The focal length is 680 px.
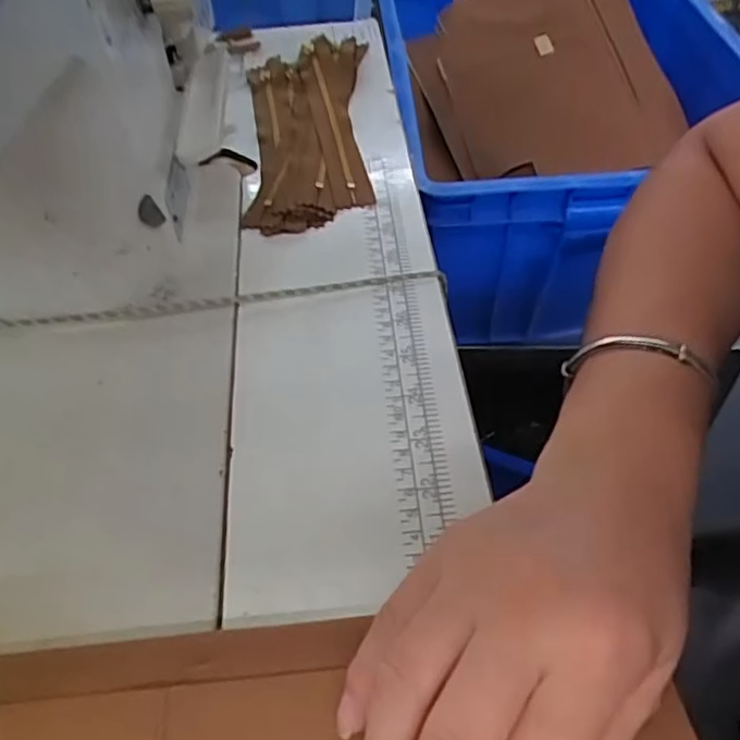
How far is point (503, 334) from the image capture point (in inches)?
27.00

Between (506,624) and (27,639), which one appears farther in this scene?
(27,639)

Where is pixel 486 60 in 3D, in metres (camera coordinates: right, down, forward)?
(0.125, -0.331, 0.727)

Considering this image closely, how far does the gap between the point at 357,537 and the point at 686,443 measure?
13.0 cm

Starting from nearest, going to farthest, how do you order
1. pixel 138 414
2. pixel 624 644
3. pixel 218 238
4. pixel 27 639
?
pixel 624 644 → pixel 27 639 → pixel 138 414 → pixel 218 238

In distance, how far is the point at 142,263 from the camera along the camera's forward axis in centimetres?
34.8

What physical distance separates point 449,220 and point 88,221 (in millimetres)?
324

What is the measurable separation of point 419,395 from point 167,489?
122 mm

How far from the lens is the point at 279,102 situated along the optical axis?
49.8 cm

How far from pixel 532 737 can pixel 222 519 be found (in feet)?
0.492

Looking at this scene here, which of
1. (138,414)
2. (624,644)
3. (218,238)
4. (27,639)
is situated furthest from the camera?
(218,238)

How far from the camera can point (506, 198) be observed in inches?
21.54

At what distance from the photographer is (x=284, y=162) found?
0.440 m

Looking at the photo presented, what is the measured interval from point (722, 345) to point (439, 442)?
0.154m

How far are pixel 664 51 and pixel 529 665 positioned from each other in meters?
0.989

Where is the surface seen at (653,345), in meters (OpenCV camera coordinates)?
(0.117, -0.010, 0.282)

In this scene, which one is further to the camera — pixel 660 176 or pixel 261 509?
pixel 660 176

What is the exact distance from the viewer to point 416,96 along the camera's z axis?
685 mm

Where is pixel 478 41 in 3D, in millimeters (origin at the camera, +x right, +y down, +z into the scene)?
(115, -349, 725)

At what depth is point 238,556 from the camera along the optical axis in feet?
0.891

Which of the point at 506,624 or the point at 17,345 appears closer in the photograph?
the point at 506,624

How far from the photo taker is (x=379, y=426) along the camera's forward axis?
0.312m

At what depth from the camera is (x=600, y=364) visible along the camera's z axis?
28.6 centimetres
